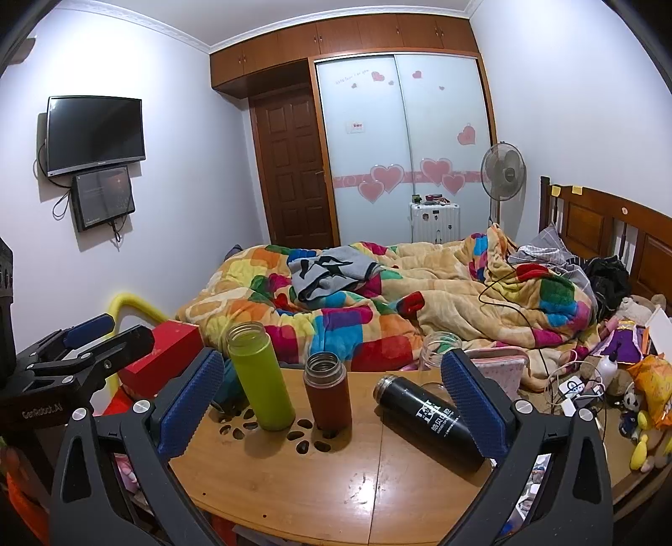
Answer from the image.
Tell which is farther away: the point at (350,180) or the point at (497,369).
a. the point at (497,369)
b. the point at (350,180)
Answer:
b. the point at (350,180)
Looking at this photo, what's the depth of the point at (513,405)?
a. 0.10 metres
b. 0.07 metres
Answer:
b. 0.07 metres
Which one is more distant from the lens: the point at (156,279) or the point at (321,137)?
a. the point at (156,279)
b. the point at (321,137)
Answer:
b. the point at (321,137)
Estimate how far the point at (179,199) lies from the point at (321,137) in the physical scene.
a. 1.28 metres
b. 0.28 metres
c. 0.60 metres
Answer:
a. 1.28 metres
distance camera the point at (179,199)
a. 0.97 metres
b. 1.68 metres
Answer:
b. 1.68 metres
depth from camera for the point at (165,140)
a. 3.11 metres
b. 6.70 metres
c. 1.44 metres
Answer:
c. 1.44 metres
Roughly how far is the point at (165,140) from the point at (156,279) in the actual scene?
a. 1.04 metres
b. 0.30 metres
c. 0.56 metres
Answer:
a. 1.04 metres
